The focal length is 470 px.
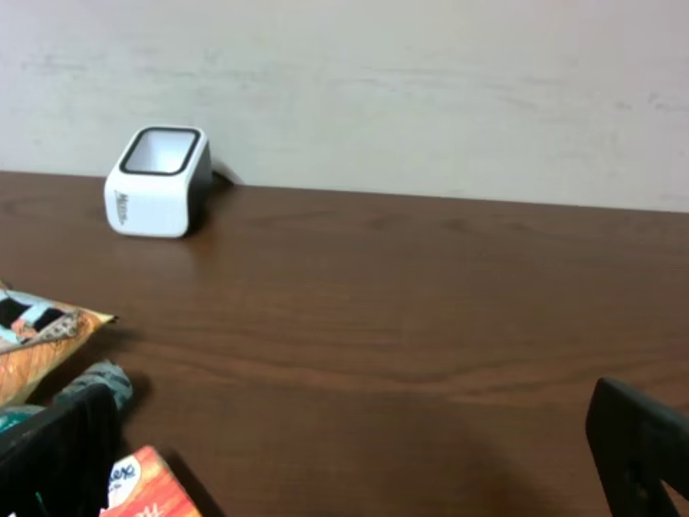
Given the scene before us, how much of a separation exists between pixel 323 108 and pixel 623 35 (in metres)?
0.33

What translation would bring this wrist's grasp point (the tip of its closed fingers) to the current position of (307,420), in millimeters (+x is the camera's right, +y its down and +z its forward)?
(-23, 67, 197)

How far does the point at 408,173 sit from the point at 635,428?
51.8cm

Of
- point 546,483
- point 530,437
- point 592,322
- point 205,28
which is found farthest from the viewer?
point 205,28

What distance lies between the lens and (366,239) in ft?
1.62

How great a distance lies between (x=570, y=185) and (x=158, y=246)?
0.48 m

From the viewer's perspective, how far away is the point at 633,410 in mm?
82

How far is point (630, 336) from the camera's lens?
37.1 cm

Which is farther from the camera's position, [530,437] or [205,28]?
[205,28]

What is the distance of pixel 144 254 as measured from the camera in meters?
0.45

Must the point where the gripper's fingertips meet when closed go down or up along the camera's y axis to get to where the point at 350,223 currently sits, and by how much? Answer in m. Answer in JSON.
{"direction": "up", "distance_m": 0.074}

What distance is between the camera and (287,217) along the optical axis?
0.53 meters

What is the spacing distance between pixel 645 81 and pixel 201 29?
49.3 cm

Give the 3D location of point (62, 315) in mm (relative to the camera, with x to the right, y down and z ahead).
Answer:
(-185, 37, 304)

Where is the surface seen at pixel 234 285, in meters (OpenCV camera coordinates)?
(-0.098, 0.024, 0.415)

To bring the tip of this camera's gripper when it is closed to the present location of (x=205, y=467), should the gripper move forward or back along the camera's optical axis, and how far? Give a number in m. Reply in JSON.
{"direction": "forward", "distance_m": 0.167}

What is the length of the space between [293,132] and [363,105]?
0.300 ft

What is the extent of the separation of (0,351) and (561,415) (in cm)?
35.1

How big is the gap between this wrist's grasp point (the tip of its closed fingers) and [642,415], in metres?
0.05

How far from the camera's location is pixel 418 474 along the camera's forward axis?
26.2 centimetres

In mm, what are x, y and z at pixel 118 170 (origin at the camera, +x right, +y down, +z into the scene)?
(-228, -89, 467)

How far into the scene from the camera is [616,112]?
52.4 centimetres

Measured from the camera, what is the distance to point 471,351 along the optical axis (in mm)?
352

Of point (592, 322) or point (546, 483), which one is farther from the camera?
point (592, 322)

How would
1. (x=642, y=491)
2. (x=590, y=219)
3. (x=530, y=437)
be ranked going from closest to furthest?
1. (x=642, y=491)
2. (x=530, y=437)
3. (x=590, y=219)

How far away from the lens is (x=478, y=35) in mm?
496

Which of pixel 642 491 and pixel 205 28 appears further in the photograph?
pixel 205 28
